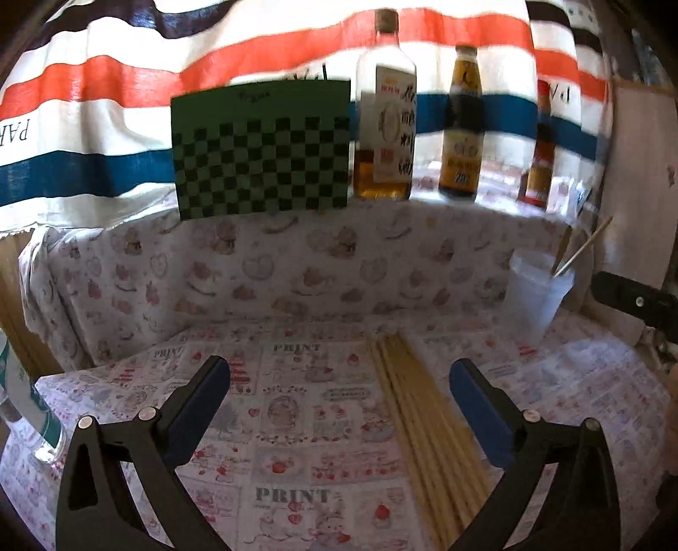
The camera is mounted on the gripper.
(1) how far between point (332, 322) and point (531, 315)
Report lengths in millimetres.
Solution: 259 mm
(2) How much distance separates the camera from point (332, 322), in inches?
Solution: 12.9 in
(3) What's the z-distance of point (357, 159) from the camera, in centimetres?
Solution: 27.4 cm
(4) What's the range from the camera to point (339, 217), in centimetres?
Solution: 27.3 cm
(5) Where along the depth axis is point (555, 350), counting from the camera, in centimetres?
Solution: 25.7 cm
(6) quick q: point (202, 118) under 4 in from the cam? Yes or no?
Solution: no
